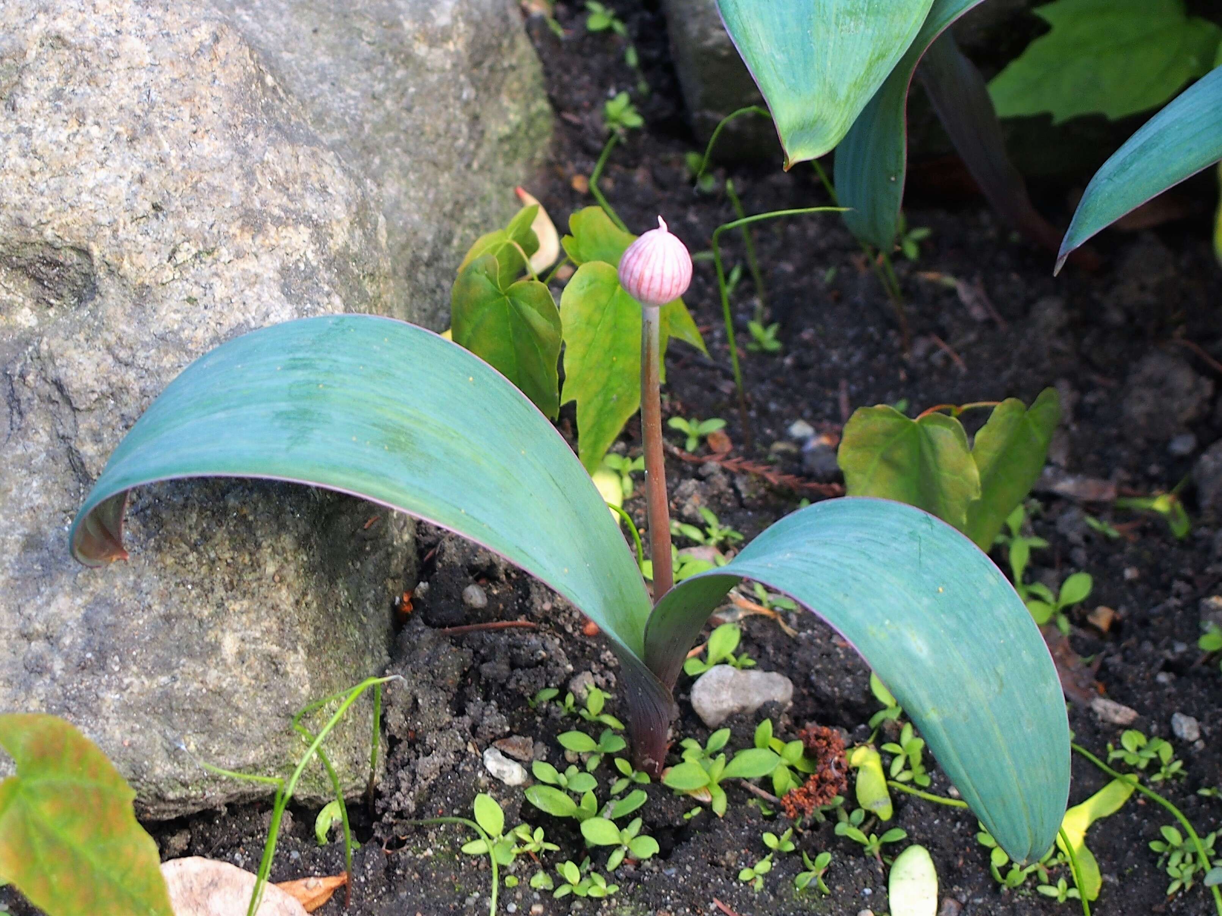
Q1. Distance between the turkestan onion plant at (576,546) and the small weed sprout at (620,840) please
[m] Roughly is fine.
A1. 0.09

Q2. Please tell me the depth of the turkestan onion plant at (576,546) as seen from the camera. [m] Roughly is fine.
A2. 0.37

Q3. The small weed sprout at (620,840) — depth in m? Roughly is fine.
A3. 0.41

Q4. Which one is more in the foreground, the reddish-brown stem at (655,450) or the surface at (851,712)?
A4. reddish-brown stem at (655,450)

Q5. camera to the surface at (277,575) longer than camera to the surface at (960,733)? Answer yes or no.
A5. yes

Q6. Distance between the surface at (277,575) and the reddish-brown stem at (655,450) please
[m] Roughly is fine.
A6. 0.11

